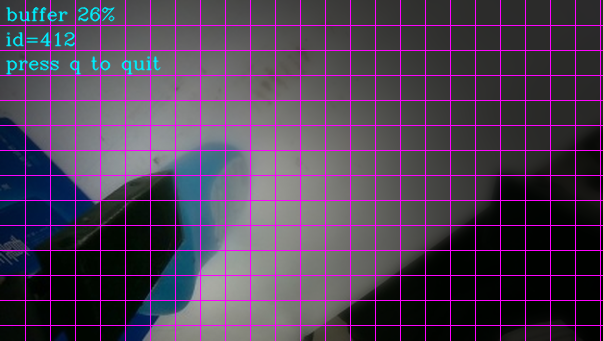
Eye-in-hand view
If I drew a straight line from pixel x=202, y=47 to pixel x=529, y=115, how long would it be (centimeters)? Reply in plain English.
About 32.0 centimetres, straight-line.
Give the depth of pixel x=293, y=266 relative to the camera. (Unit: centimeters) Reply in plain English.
The camera is 33.7 centimetres from pixel x=293, y=266.
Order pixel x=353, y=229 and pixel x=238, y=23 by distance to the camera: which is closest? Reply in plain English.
Closer: pixel x=238, y=23
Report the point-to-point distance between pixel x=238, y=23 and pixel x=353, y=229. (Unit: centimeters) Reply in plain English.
Around 23.2 centimetres, point to point.
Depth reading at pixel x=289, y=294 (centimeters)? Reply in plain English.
I'd estimate 34.5 centimetres.
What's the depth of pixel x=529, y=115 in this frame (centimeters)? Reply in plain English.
Somewhere near 29.6 centimetres.
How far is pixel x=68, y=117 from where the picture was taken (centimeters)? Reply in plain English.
The depth is 30.6 centimetres.
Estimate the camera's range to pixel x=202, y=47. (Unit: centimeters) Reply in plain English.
Somewhere near 28.9 centimetres.
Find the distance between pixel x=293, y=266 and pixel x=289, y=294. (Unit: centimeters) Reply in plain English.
They're about 3.6 centimetres apart.
